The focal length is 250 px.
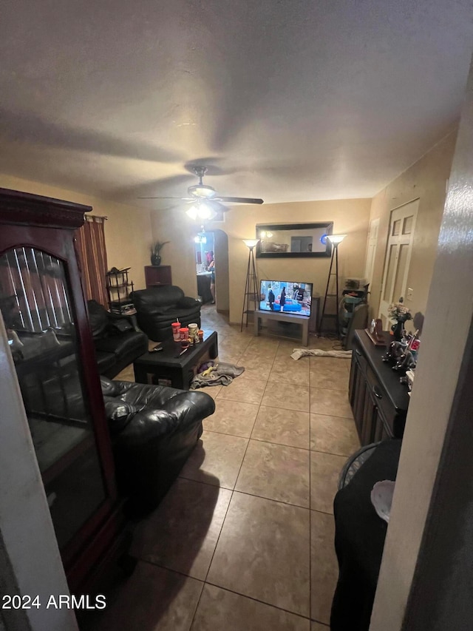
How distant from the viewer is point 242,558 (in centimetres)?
140

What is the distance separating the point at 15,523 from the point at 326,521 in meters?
1.70

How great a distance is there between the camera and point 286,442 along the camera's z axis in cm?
223

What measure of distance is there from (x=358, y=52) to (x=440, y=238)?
1150 millimetres

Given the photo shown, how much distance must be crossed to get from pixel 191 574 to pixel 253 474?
28.0 inches

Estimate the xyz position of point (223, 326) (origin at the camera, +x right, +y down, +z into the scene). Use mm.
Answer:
(-278, 238, 5457)

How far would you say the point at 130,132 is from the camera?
1.82 metres

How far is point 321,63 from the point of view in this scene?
44.9 inches

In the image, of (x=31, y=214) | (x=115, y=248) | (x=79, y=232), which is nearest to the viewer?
(x=31, y=214)

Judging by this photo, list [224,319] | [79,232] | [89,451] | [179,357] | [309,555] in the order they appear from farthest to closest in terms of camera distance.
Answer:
[224,319], [79,232], [179,357], [309,555], [89,451]

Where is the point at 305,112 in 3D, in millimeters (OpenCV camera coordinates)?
(420, -1236, 1545)

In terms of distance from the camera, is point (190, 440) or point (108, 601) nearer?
point (108, 601)

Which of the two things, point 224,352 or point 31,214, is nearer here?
point 31,214

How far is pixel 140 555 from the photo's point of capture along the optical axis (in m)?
1.42

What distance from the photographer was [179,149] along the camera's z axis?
2135 millimetres

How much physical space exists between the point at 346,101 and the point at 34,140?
2230mm

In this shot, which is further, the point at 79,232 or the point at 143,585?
the point at 79,232

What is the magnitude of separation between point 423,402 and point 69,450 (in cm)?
125

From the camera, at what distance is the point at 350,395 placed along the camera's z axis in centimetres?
269

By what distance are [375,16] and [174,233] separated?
509 cm

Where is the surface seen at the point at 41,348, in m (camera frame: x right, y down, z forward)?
(-0.74, 0.12, 0.97)

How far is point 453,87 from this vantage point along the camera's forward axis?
1.32 metres

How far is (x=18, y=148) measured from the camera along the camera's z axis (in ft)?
6.87
